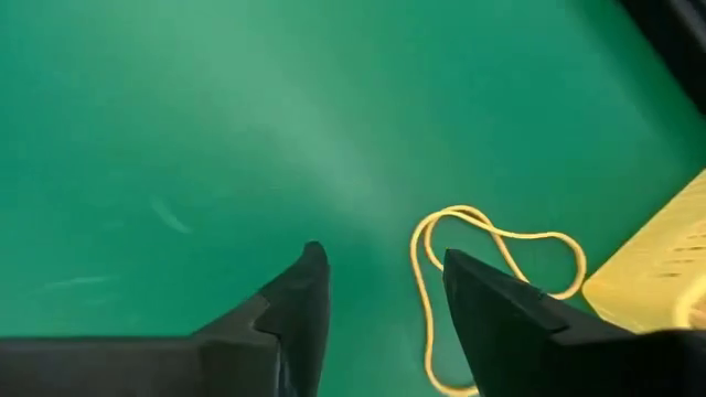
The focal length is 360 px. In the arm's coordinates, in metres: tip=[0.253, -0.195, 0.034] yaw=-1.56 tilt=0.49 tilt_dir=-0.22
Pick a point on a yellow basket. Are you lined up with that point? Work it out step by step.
Yellow basket: at (645, 290)
Going straight down, the gripper lands at: (372, 257)
Gap right in the image ~ 0.092 m
Gap up in the image ~ -0.011 m
Image right, in the arm's axes = (cos(yaw), sin(yaw)) = (cos(-1.56), sin(-1.56)) = (0.011, -1.000)
Image up, in the arm's axes = (-sin(yaw), cos(yaw)) = (1.000, 0.011)
Move = gap right * image right + gap up * image up = 0.092 * (0.011, -1.000) + (-0.011) * (1.000, 0.011) = (-0.010, -0.092) m
Goal = tip + move = (0.253, -0.195) + (-0.010, -0.092) = (0.243, -0.287) m
Distance to move = sqrt((-0.010)**2 + (-0.092)**2) = 0.093 m
Lined up (within 0.02 m)? 0.093 >= 0.02, so no
